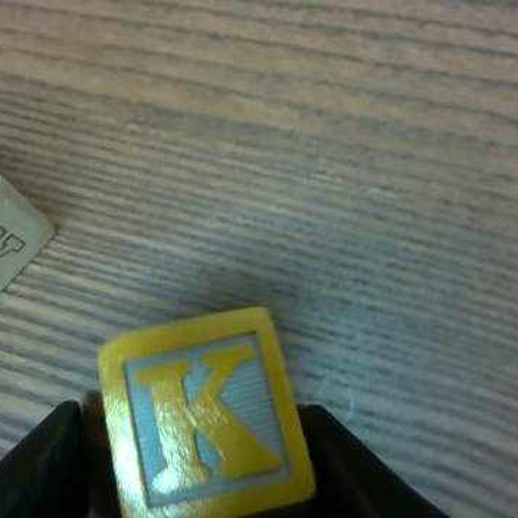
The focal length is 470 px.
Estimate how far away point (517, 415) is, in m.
0.098
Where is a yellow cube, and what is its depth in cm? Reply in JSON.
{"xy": [207, 443], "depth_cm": 7.3}
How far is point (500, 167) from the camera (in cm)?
11.3
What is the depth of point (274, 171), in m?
0.116
